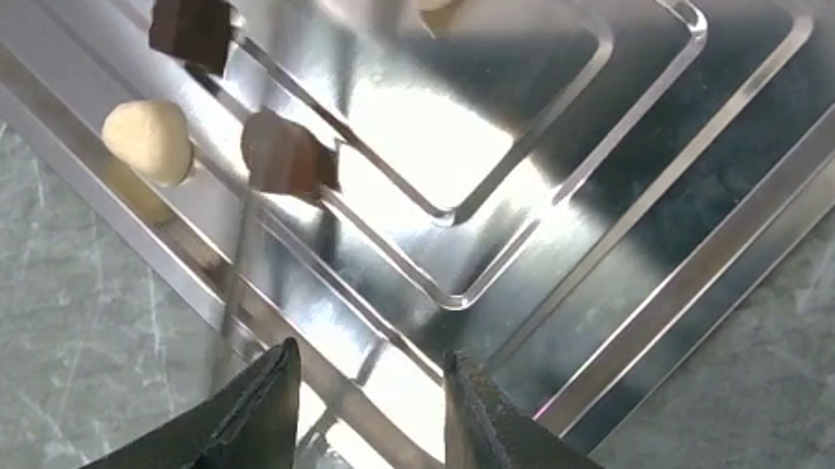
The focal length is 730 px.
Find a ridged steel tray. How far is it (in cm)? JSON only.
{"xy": [715, 19], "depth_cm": 24.0}
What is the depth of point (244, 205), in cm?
27.9
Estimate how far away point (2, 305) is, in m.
0.305
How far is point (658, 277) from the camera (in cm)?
24.6
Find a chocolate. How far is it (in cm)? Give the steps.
Position in the image: (189, 19)
Endpoints: (153, 8), (230, 41)
Size in the image = √((230 - 153)² + (41 - 8)²) = 84 px
Real size ≈ 3.0 cm
Depth = focal length · real size / size in the image = 730 · 3.0 / 84 = 26.1 cm
